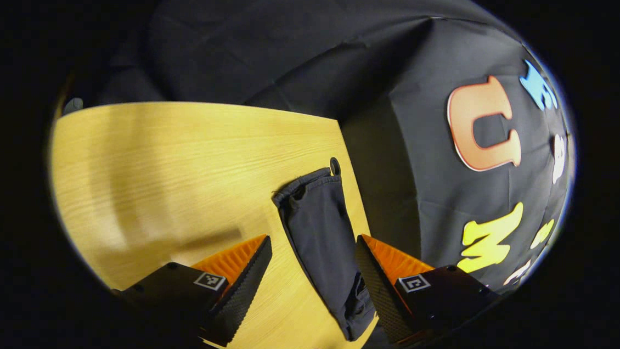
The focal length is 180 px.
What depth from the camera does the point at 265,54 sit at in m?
0.367

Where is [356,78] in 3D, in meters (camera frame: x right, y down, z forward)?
(0.137, -0.326, 0.440)

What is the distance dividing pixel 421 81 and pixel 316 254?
523 millimetres

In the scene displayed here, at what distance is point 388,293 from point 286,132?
11.06 inches

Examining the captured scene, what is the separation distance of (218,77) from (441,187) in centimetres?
75.3

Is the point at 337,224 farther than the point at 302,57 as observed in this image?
No

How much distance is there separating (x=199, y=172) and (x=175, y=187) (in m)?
0.031

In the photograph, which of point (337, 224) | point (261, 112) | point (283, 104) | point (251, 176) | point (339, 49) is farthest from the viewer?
point (283, 104)

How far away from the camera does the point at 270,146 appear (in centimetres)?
24.3

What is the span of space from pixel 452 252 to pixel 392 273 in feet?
1.958

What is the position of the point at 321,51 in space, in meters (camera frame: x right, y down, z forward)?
(0.028, -0.399, 0.387)

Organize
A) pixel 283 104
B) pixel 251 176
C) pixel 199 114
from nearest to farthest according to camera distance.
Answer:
pixel 199 114 → pixel 251 176 → pixel 283 104

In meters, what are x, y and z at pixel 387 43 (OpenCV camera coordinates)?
(0.218, -0.431, 0.333)

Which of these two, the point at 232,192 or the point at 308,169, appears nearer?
the point at 232,192

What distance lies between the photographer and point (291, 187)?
0.780 ft

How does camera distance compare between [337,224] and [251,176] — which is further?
[337,224]

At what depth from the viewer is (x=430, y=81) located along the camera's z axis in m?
0.329

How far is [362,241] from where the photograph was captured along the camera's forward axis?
5.00 inches

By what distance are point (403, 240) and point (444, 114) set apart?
46.4cm

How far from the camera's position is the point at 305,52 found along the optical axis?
1.260 ft

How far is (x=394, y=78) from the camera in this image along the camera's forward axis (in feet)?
1.219

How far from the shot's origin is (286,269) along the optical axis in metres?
0.205

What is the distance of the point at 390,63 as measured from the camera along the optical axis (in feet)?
1.196
